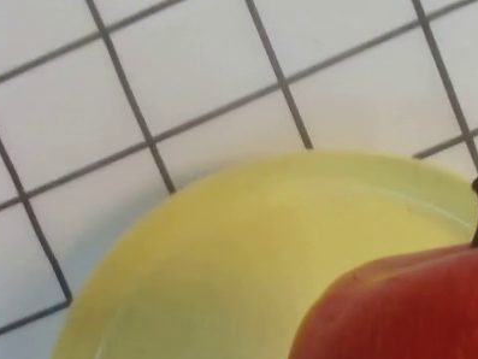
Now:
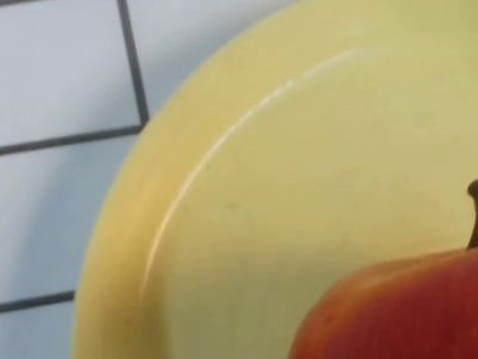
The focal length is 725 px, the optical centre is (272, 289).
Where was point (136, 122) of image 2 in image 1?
[63, 295]
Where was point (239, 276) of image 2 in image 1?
out of view
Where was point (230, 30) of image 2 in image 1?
[113, 207]
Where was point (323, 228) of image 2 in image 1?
[214, 350]
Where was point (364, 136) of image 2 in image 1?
[230, 273]
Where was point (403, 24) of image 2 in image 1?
[237, 187]
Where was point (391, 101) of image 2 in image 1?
[246, 241]
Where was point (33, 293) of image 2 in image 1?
out of view
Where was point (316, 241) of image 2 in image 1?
out of view
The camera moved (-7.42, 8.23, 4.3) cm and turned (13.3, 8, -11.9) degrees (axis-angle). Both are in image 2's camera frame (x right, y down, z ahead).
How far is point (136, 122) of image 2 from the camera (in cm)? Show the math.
In image 1: (63, 295)
Lens distortion: small
Corrected for the turn = (63, 295) rotated by (-13.3, -8, 11.9) degrees = (-73, 412)
Shift in y = 412 - 122 = 290 px
Pixels from centre = 412 - 289 = 123 px
Depth = (focal length × move down - pixels from centre × move ahead) / shift = (725 × 8.23 - 123 × 4.3) / 290 = (5966.75 - 528.9) / 290 = 5437.85 / 290 = 18.8 cm
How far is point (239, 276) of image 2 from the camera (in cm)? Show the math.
In image 1: out of view, so can't triangulate
Depth by eye ≈ 18.1 cm
